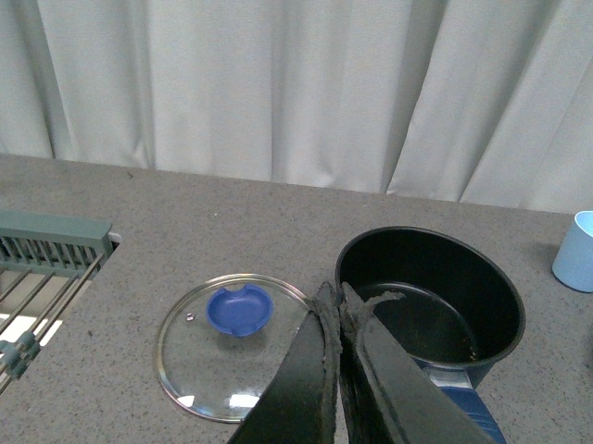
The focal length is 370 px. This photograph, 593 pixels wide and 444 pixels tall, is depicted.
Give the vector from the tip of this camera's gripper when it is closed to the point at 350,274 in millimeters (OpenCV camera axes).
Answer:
(49, 32, 302)

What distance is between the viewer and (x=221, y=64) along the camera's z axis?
1.733ft

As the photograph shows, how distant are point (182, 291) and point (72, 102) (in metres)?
0.386

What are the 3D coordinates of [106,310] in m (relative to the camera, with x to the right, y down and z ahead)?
(-0.211, 0.091, 0.407)

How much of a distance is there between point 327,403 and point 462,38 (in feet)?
1.747

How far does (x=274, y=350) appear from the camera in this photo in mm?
377

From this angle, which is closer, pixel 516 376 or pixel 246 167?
pixel 516 376

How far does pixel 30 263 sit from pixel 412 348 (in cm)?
55.4

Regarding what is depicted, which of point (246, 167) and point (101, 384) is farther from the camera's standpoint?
point (246, 167)

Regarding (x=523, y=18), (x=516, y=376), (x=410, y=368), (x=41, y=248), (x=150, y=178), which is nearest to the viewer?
(x=410, y=368)

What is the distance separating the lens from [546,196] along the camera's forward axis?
2.051 feet

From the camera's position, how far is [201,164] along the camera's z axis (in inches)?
25.15

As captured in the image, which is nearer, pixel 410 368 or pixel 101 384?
pixel 410 368

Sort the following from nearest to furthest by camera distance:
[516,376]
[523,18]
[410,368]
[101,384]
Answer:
[410,368] → [101,384] → [516,376] → [523,18]

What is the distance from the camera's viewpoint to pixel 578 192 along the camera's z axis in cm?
61.2

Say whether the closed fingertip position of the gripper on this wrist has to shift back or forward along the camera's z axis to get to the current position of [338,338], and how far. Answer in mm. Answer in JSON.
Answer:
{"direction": "back", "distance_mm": 23}

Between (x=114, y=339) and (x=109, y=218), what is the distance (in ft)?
0.731

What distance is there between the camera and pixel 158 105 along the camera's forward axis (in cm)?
58.5

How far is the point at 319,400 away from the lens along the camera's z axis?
62mm

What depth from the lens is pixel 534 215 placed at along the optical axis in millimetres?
625

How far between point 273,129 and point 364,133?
0.479 feet

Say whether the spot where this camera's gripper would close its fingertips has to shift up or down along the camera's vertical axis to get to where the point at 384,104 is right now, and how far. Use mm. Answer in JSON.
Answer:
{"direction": "up", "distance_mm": 199}

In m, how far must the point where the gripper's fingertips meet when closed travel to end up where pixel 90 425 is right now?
0.314

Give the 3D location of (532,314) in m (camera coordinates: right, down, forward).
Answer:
(0.289, 0.106, 0.449)

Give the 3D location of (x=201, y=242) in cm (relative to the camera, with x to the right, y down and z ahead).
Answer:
(-13.0, 2.0, 50.7)

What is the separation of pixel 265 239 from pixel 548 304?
14.78 inches

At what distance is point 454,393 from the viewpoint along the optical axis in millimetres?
264
